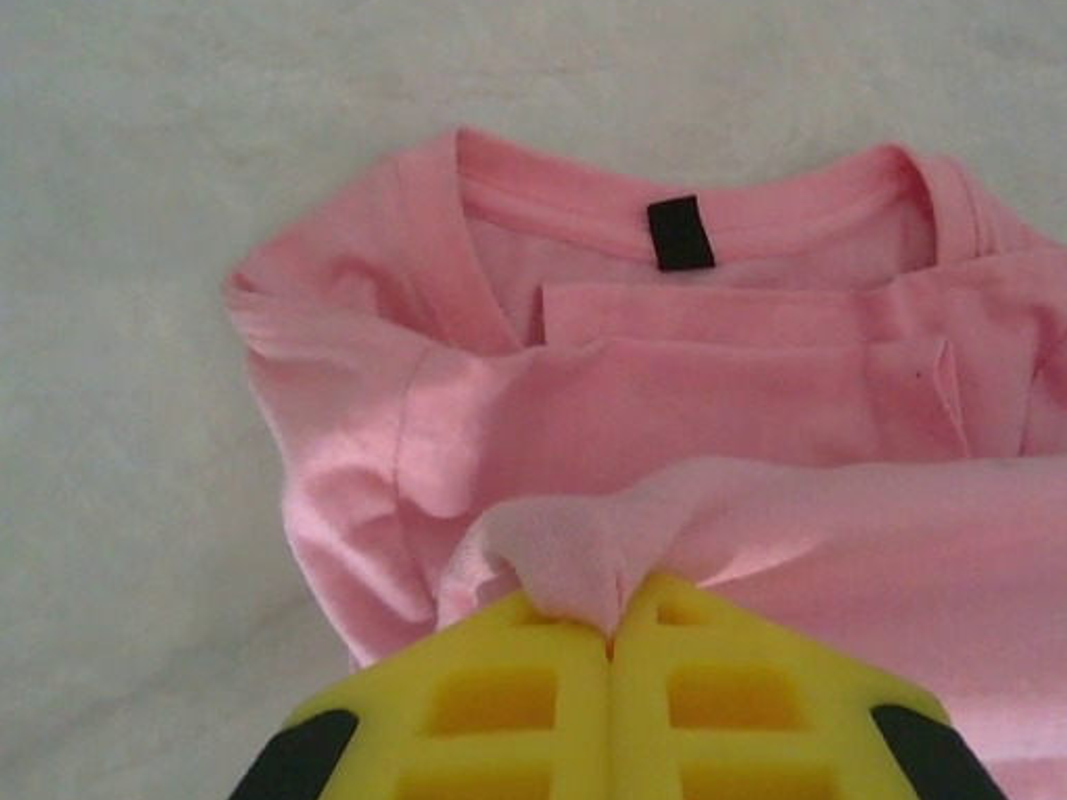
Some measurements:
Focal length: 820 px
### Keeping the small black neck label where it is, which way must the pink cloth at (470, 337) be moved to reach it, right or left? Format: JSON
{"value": "right"}

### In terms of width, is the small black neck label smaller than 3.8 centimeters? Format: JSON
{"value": true}

